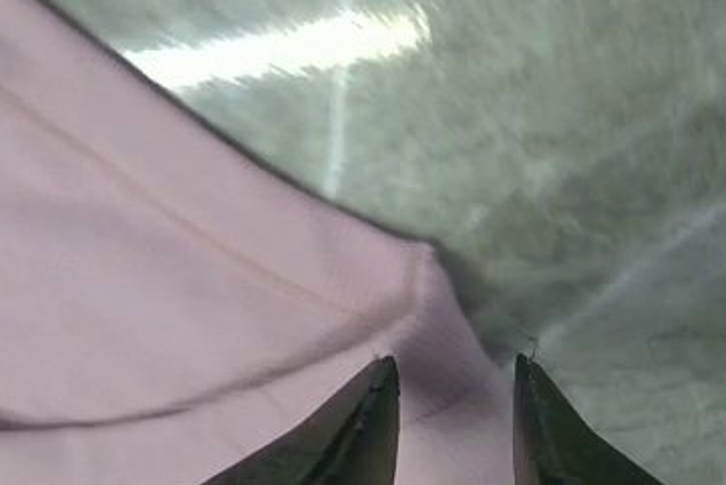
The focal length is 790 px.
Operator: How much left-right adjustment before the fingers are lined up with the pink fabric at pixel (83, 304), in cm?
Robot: Left: 8.7 centimetres.
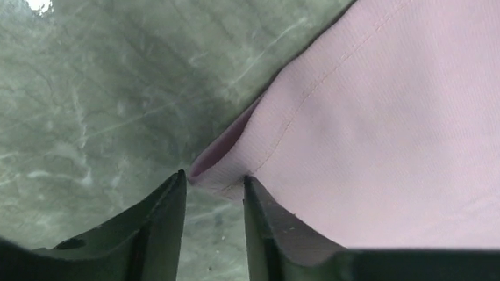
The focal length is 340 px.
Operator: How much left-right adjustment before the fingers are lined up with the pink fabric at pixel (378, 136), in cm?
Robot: Right: 8.2 centimetres.
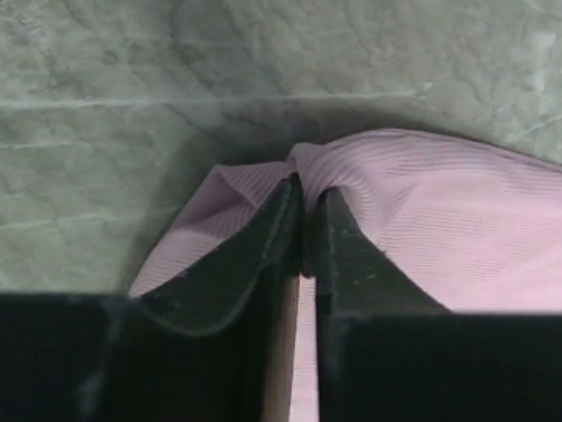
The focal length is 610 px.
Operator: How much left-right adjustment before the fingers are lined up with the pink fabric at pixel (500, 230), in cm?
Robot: Right: 6.7 centimetres.
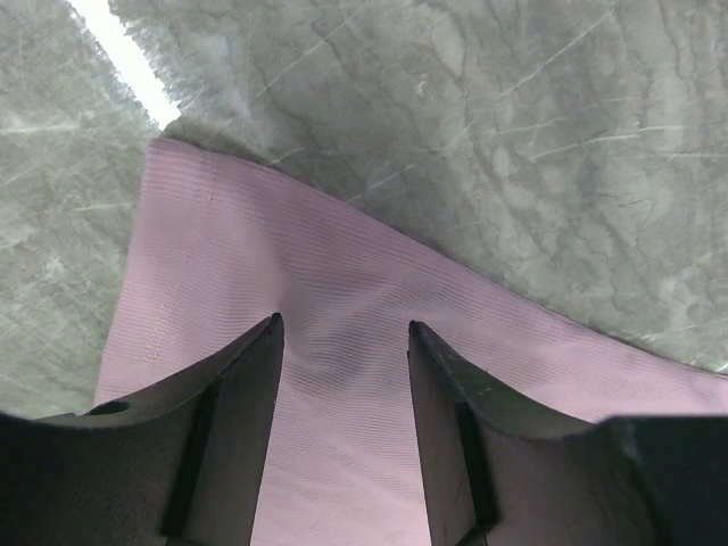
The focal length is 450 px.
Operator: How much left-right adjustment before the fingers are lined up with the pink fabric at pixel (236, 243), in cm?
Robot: Left: 3.6 centimetres.
